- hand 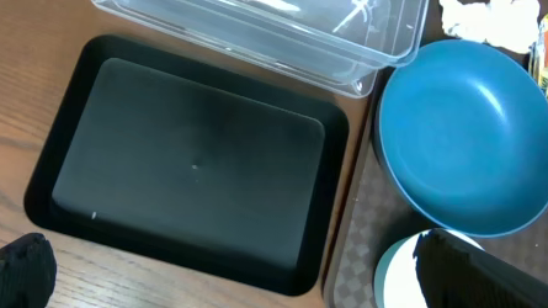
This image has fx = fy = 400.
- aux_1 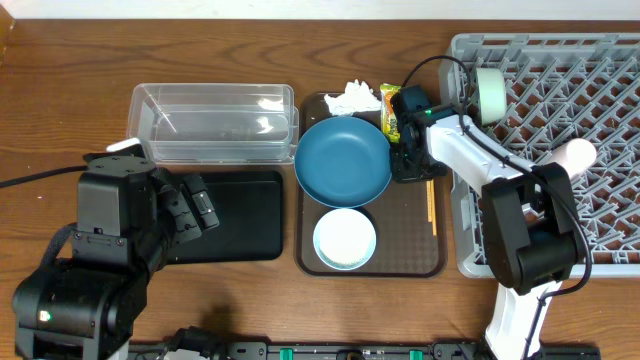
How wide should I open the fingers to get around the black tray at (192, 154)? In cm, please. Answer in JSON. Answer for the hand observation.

{"answer_cm": 19.7}

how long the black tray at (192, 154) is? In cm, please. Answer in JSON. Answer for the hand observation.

{"answer_cm": 28.1}

